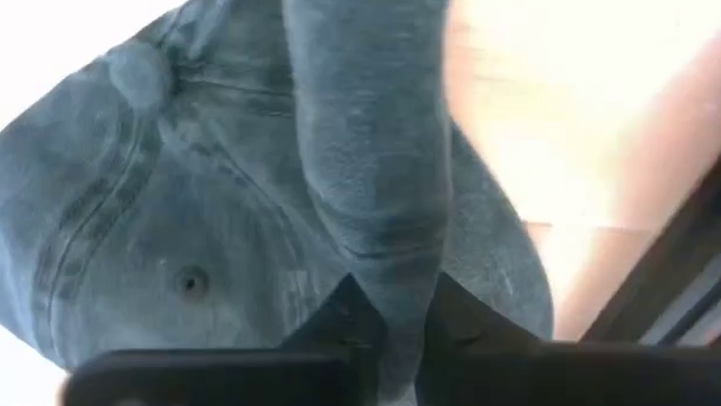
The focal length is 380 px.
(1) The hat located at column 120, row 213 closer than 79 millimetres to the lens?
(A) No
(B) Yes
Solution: (A)
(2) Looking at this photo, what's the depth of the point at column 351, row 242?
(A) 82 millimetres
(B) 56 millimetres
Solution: (A)
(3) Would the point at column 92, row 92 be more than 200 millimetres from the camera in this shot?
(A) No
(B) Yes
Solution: (A)
